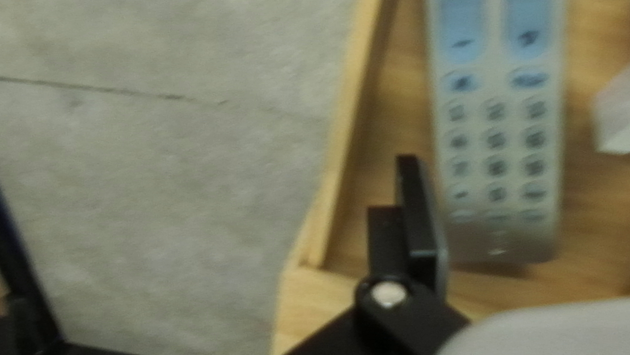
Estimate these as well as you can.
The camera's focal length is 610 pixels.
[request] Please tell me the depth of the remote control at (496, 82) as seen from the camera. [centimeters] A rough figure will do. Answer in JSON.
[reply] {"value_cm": 22}
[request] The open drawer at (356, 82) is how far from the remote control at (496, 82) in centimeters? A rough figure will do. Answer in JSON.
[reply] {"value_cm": 6}
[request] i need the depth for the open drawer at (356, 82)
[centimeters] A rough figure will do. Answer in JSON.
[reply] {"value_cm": 20}
